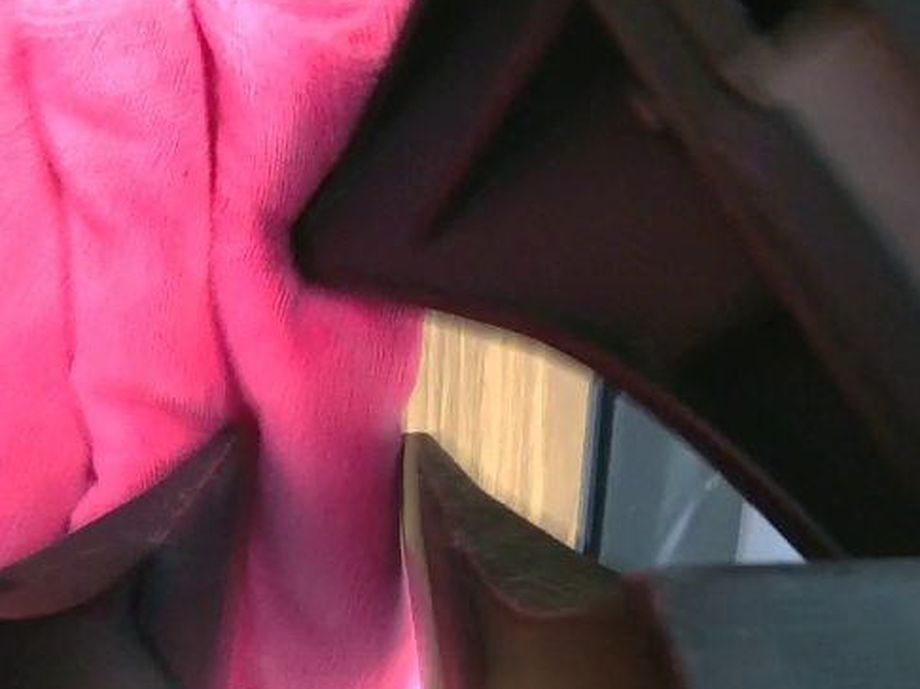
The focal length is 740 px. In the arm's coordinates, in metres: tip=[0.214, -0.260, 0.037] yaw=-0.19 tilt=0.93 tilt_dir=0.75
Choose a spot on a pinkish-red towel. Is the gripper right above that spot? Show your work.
Pinkish-red towel: pixel (31, 161)
Spot straight below the gripper: (324, 443)
Gap right in the picture ≈ -0.046 m
Gap up in the picture ≈ 0.054 m
Picture right, in the arm's axes = (cos(yaw), sin(yaw)) = (cos(-0.19), sin(-0.19)) = (0.982, -0.189)
Picture up, in the arm's axes = (-sin(yaw), cos(yaw)) = (0.189, 0.982)
Move = gap right × picture right + gap up × picture up = -0.046 × (0.982, -0.189) + 0.054 × (0.189, 0.982) = (-0.035, 0.062) m
Goal = tip + move = (0.214, -0.260) + (-0.035, 0.062) = (0.179, -0.198) m
Distance to move = √((-0.035)² + 0.062²) = 0.071 m
Lined up (within 0.02 m)? 0.071 ≥ 0.02, so no
